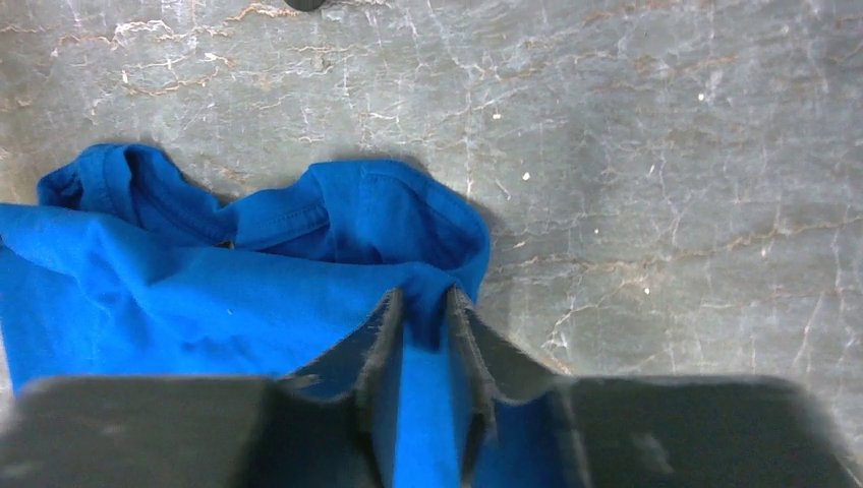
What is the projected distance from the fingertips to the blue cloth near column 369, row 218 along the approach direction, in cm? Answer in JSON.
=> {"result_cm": 3.9}
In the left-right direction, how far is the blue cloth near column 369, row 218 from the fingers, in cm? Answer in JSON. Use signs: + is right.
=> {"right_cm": -2.2}
